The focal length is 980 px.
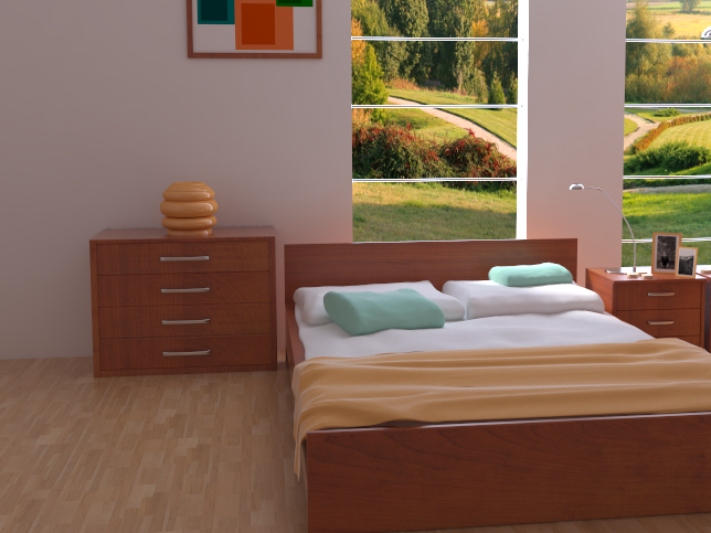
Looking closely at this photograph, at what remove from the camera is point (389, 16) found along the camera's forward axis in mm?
6791

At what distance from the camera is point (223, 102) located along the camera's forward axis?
4.73 m

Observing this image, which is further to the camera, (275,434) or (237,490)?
(275,434)

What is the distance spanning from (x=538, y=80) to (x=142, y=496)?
2.89m

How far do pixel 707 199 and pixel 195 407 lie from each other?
14.4 feet

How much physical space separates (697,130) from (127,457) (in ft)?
16.2

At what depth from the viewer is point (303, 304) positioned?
4.31 metres

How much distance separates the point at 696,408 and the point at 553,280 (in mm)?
1577

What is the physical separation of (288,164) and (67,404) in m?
1.54

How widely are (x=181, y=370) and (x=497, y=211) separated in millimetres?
3258

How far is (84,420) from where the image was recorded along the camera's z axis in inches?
151

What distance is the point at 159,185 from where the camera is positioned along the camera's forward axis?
187 inches

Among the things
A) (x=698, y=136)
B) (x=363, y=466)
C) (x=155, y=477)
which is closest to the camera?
(x=363, y=466)

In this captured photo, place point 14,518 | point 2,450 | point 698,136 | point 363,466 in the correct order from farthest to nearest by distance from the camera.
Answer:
point 698,136 → point 2,450 → point 14,518 → point 363,466

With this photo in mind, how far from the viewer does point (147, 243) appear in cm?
439

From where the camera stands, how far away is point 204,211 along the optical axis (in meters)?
4.48

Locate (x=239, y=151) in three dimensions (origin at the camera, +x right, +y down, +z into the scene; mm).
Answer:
(-567, -560, 4770)

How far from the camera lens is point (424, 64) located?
687 centimetres

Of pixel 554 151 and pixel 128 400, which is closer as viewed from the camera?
pixel 128 400

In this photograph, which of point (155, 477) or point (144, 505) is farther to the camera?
point (155, 477)

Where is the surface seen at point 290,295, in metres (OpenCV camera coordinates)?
(-0.30, 0.13, 4.65)

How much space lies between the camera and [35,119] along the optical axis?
4.65 meters

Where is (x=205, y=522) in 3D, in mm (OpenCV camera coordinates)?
(-427, 731, 2872)
